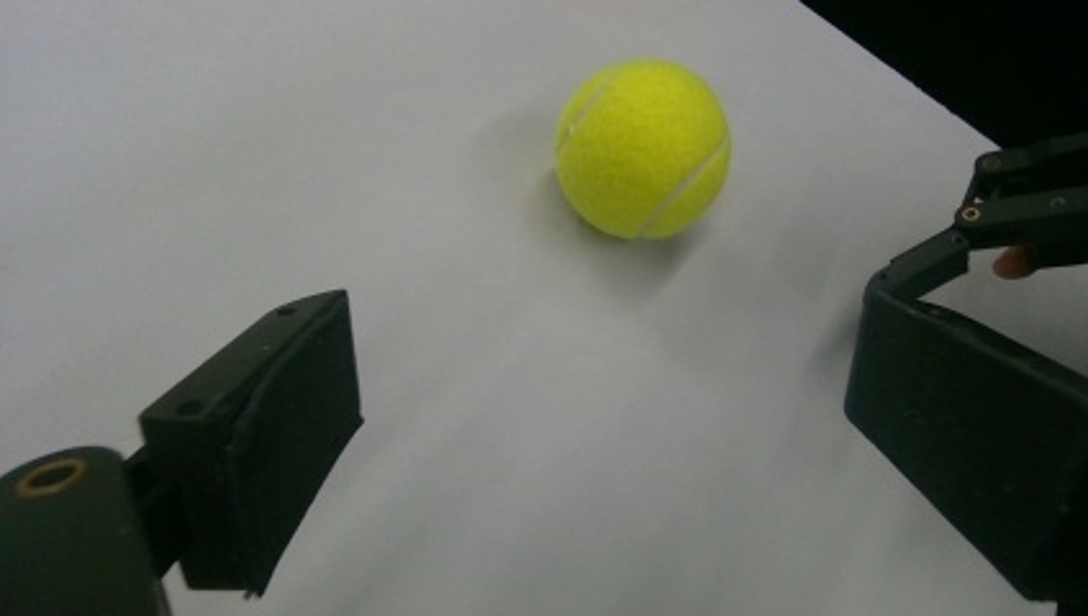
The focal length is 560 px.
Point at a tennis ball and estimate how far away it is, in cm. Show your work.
Position in the image: (645, 145)
Endpoints: (642, 62), (642, 237)
Span in the image = 237 - 62 = 175 px
Actual span ~ 6.1 cm
Distance = focal length * actual span / span in the image = 560 * 6.1 / 175 = 19.5 cm
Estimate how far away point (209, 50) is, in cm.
22.0
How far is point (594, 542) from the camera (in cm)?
18.1
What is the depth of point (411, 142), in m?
0.228
